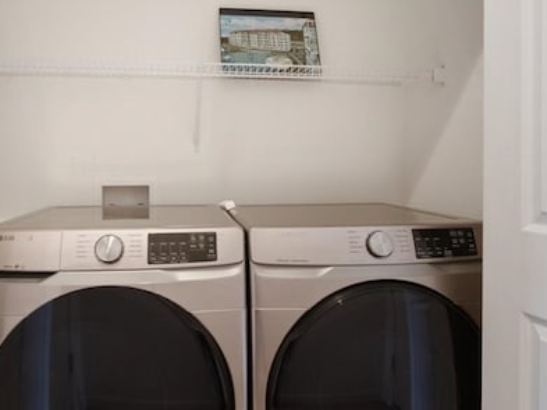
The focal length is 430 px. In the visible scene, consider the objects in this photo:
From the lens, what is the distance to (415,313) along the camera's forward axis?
1144mm

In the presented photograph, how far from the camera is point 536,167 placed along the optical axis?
88cm

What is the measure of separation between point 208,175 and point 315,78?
57 cm

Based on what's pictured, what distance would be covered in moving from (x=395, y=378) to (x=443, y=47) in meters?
1.19

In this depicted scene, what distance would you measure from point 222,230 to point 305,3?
1.13 m

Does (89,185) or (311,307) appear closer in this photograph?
(311,307)

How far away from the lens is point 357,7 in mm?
1768

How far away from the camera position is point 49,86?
4.91 feet

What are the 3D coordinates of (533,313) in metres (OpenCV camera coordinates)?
(0.48, 0.20, 0.90)

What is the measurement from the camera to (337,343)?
111cm

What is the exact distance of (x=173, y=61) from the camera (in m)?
1.59

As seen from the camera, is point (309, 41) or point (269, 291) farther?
point (309, 41)

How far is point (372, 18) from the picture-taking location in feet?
5.86

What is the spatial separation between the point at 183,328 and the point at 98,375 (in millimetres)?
228

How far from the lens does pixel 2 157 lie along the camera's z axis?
1.48m

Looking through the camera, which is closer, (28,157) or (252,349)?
(252,349)

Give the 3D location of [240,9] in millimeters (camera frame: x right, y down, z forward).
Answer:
(-134, -772, 1627)

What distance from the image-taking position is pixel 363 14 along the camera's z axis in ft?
5.83

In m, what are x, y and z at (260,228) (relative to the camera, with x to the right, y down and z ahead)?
(-0.04, 0.06, 1.07)

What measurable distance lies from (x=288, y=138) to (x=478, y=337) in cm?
94

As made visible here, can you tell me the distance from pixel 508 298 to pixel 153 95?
1280 millimetres
